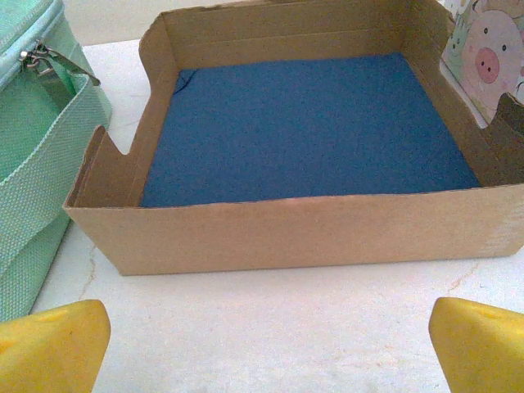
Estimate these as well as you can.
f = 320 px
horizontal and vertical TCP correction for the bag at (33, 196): left: 111 millimetres, then up: 6 millimetres
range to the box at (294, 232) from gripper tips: 49 millimetres
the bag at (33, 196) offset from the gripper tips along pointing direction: 67 millimetres
